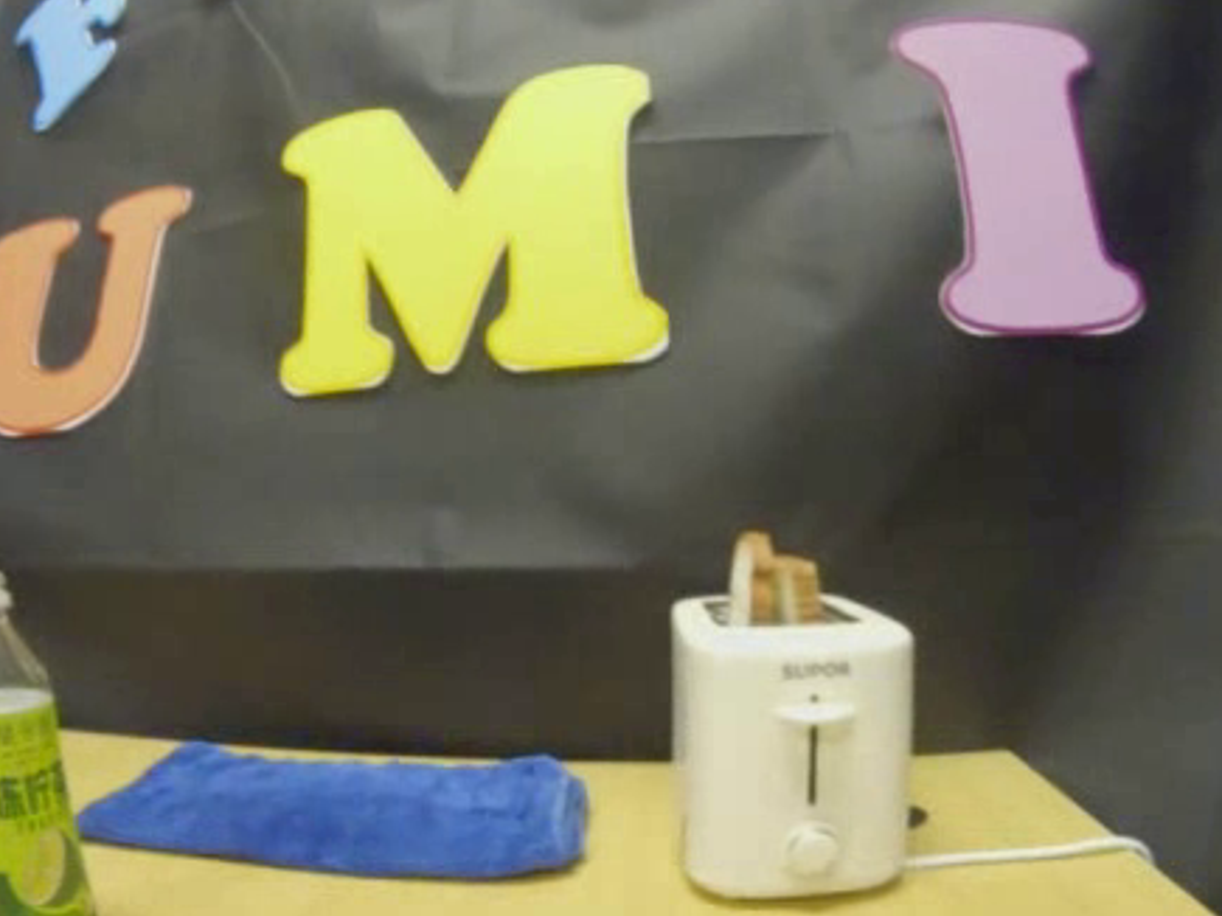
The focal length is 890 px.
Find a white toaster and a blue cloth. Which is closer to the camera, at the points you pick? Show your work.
White toaster: at (796, 689), depth ~ 43.6 cm
Blue cloth: at (360, 816), depth ~ 56.3 cm
Comparison: 43.6 < 56.3
Closer to the camera: white toaster
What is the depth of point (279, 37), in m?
0.741
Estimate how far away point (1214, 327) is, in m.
0.512
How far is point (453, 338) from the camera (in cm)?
71.0
